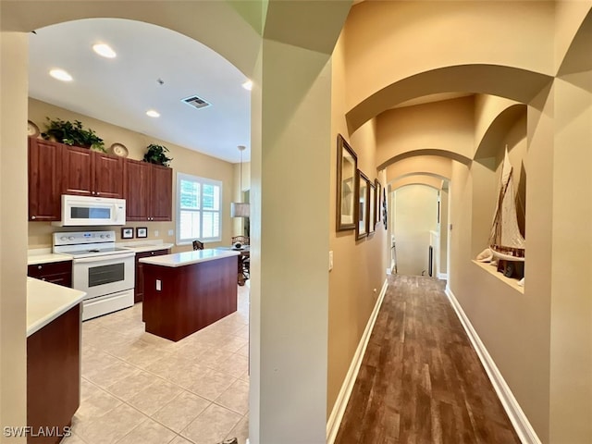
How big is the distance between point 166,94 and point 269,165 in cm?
284

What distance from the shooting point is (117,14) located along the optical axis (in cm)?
105

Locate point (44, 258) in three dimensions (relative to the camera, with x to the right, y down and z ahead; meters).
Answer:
(-3.20, 0.47, 3.00)

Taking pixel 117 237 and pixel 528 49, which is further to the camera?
pixel 117 237

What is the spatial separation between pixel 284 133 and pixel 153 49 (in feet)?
6.75

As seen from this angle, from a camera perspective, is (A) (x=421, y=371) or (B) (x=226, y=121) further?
(B) (x=226, y=121)

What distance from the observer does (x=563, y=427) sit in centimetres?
135

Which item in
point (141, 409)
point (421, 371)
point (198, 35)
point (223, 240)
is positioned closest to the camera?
point (198, 35)

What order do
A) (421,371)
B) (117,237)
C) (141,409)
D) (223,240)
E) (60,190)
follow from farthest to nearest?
1. (223,240)
2. (117,237)
3. (60,190)
4. (421,371)
5. (141,409)

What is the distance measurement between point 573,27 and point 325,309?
202 cm

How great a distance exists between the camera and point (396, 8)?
167 cm

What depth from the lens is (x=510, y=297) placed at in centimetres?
199

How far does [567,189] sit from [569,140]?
0.94 feet

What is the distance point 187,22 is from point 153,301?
2.98 m

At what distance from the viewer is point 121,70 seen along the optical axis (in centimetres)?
257

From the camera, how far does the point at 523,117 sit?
7.63 ft

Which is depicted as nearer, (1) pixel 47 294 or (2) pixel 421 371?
(1) pixel 47 294

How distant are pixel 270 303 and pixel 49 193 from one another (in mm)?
3826

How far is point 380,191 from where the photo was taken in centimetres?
415

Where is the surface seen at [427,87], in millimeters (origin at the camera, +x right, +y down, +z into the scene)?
(1006, -1027, 1797)

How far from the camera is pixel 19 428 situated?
100cm

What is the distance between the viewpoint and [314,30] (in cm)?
110

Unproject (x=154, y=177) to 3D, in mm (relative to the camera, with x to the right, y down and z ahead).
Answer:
(-2717, -859, 4508)
